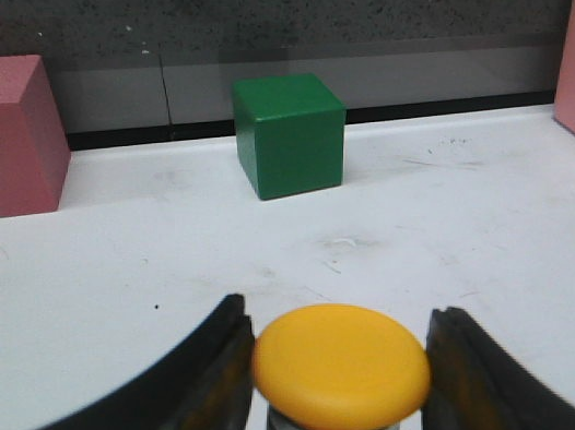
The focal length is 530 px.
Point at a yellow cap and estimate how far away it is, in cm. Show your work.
Position in the image: (341, 368)
Opposite edges: (253, 370), (429, 370)
Apparent size = 429 - 253 = 176 px
Physical size ~ 3.5 cm
Distance from the camera = focal length * physical size / apparent size = 530 * 3.5 / 176 = 10.5 cm
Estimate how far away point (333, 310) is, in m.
0.12
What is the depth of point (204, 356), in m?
0.09
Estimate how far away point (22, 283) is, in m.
0.23
